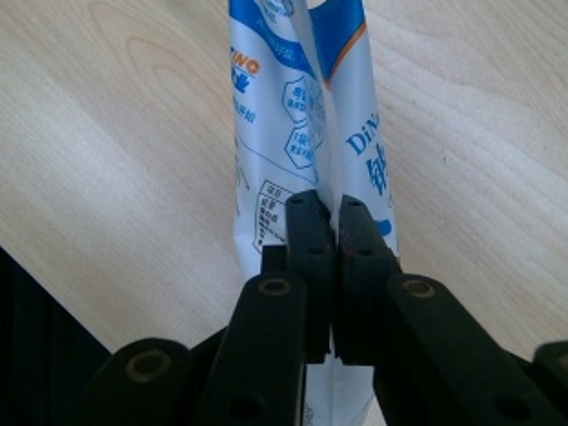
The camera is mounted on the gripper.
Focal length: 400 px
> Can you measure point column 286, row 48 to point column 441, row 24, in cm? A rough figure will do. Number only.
14
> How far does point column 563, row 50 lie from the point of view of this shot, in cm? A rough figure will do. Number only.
21
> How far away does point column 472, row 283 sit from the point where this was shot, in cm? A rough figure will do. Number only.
22
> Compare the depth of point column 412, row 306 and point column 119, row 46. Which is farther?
point column 119, row 46
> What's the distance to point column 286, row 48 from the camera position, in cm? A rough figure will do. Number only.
12
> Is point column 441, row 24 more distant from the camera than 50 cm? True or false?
False
